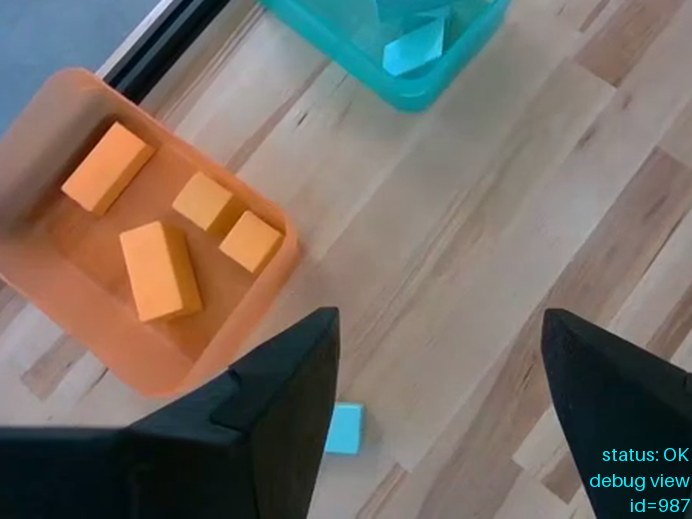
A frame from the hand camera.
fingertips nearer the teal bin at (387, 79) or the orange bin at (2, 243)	the teal bin
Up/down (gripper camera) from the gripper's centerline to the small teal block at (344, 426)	down
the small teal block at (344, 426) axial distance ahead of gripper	157 millimeters
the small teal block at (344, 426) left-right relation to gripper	left
